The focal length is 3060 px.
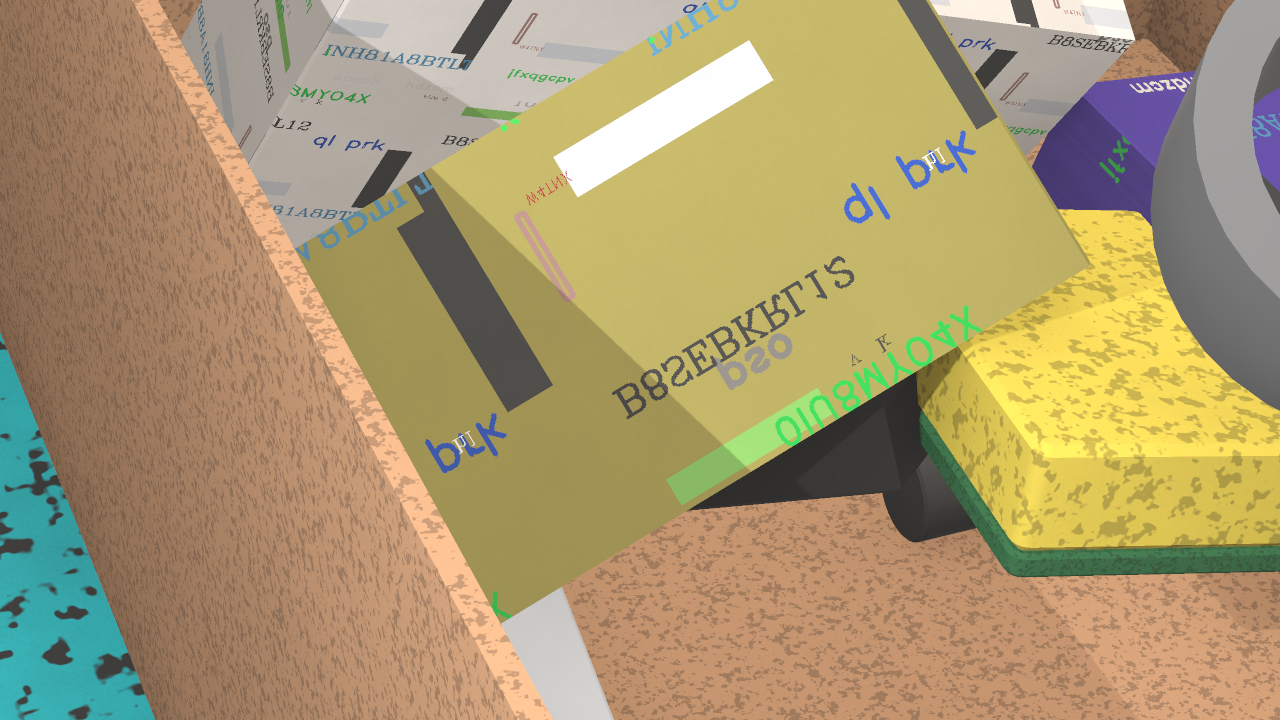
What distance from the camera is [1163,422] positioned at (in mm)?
644

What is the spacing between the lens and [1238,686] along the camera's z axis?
76.7 cm

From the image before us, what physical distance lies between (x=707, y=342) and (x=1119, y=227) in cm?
12.7

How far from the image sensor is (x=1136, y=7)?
1016 millimetres

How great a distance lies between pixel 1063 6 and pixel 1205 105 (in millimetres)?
142

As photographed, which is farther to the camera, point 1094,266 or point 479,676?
point 1094,266

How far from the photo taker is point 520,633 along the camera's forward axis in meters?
0.712

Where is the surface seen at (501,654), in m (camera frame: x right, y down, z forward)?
(-0.020, 0.043, 0.445)

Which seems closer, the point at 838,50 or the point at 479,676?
the point at 479,676

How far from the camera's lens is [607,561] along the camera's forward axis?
798 millimetres

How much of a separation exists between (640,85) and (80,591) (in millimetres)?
228

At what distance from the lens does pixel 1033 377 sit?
0.653 metres

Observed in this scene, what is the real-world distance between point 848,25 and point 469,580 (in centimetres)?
23.9

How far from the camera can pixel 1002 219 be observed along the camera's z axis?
2.161 ft

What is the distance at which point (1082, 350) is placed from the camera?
2.193ft

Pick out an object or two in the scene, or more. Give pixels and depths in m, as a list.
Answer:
- box [683,272]: 0.656 m

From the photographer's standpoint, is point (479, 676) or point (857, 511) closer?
point (479, 676)

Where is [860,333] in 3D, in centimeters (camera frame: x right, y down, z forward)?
(4.7, -0.6, 65.6)
